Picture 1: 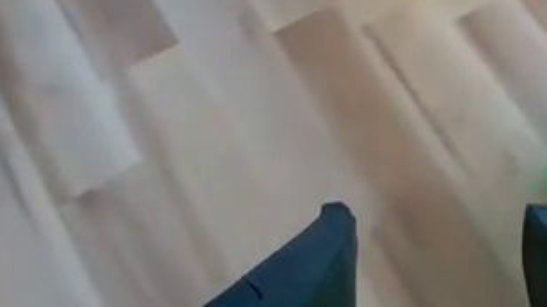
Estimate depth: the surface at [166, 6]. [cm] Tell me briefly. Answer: Looks like 32.6 centimeters.
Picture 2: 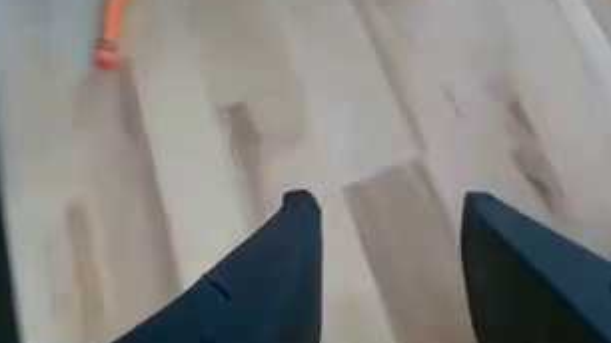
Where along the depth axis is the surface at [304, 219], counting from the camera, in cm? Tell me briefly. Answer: Looks like 9.3 centimeters.
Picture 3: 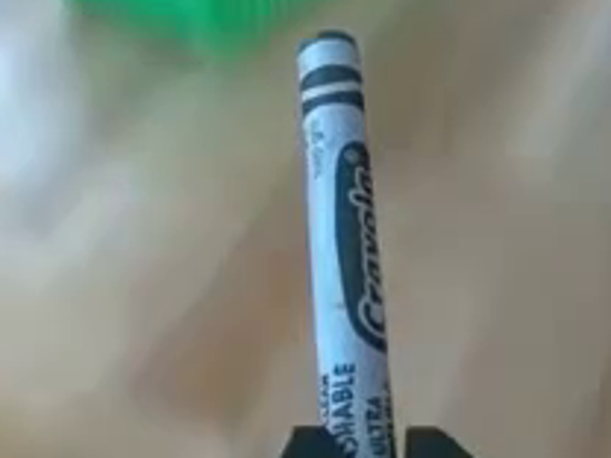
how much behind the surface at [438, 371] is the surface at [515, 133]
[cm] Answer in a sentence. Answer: I'd say 6.4 centimeters.
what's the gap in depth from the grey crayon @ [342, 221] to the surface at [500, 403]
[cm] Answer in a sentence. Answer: The gap is 11.8 centimeters.
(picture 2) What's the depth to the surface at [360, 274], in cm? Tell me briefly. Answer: Approximately 28.6 centimeters.
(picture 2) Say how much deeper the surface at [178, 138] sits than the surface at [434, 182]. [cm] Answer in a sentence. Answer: The surface at [178, 138] is farther by 5.3 centimeters.
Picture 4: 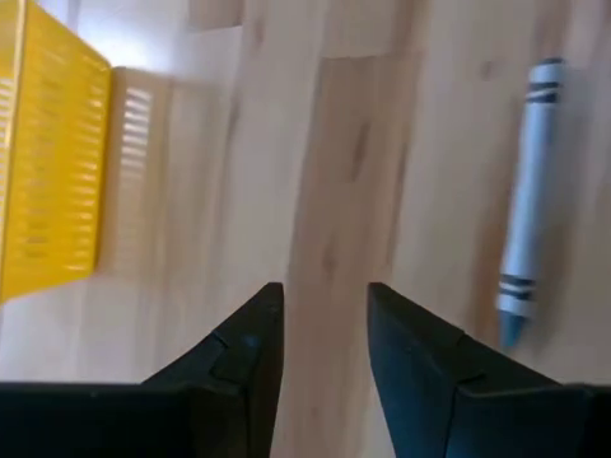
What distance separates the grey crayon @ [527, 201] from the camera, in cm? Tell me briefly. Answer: Maybe 12.9 centimeters.
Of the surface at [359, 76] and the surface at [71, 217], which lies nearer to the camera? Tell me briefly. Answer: Closer: the surface at [359, 76]
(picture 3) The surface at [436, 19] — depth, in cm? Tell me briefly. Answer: Roughly 35.9 centimeters.
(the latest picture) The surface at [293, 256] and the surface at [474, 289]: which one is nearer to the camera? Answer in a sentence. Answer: The nearer one is the surface at [474, 289].
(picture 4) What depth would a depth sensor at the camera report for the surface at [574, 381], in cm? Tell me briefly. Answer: Roughly 12.7 centimeters.
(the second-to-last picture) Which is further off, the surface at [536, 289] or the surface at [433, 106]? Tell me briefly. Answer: The surface at [433, 106], by depth.
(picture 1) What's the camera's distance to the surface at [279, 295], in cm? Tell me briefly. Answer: Looks like 7.1 centimeters.
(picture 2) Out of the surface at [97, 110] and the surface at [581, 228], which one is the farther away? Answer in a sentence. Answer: I'd go with the surface at [97, 110].
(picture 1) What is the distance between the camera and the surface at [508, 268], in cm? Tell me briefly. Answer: Approximately 26.6 centimeters.
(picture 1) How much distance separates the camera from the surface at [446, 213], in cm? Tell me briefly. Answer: About 27.8 centimeters from the camera.
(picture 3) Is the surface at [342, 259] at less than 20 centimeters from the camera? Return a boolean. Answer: true
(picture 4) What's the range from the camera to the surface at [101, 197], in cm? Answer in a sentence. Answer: It's about 23.5 centimeters away.
